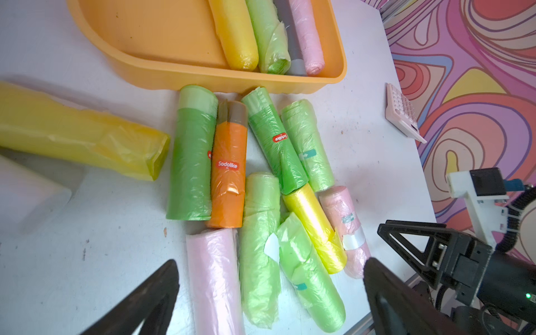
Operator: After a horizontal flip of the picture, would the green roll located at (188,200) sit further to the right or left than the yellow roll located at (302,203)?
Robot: Right.
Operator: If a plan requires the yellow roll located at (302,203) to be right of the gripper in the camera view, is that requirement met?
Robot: Yes.
